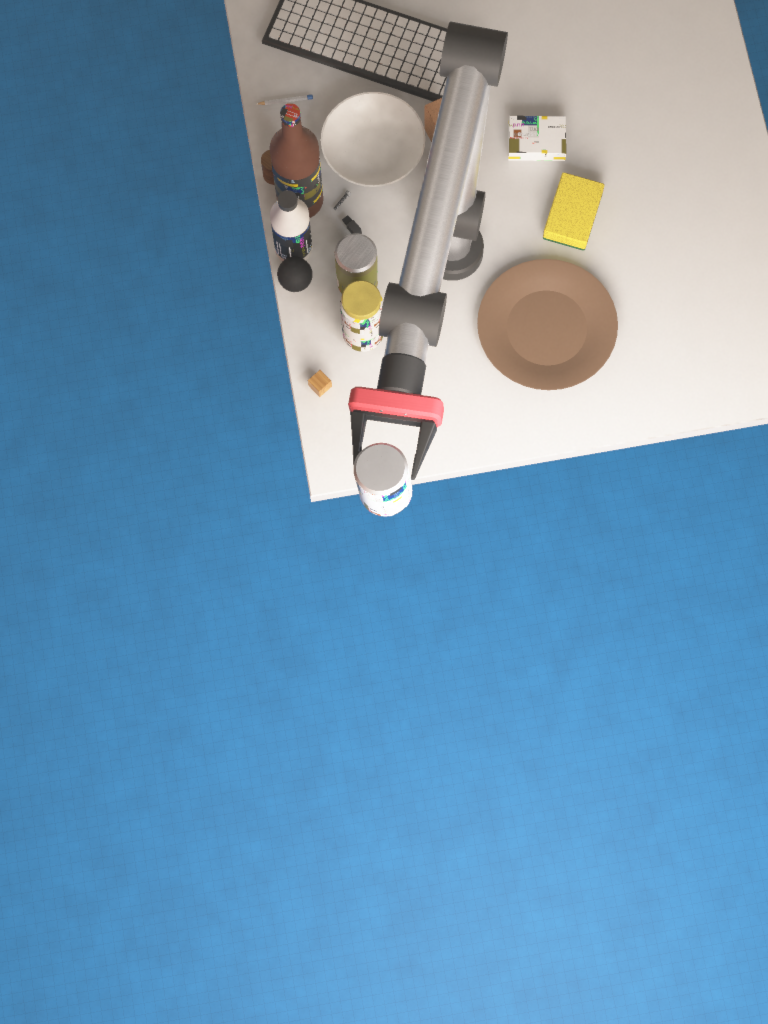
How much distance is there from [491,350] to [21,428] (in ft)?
4.05

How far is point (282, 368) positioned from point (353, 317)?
100.2 centimetres

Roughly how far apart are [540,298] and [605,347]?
13.5 centimetres

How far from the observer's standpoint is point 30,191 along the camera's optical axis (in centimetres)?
421.1

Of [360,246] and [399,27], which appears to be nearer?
[360,246]

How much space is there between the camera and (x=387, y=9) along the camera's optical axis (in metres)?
3.40

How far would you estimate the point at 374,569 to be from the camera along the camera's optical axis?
3.98 meters

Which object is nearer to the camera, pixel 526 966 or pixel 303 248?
pixel 303 248

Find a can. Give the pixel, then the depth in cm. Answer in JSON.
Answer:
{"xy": [383, 479], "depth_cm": 272.7}

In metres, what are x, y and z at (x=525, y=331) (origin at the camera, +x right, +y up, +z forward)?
(0.226, 0.288, 3.242)

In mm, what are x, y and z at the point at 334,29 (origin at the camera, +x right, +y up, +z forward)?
(-82, 803, 3382)

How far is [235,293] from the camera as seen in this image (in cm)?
414.3

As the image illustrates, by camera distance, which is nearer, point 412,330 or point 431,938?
point 412,330

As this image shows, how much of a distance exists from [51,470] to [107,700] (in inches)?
18.97

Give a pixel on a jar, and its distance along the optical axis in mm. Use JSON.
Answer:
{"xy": [361, 315], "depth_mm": 3097}

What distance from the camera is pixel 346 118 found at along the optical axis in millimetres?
3338

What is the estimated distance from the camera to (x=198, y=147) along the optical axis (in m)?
4.24

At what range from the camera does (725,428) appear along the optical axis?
321.3 centimetres

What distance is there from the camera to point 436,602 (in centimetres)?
395.7
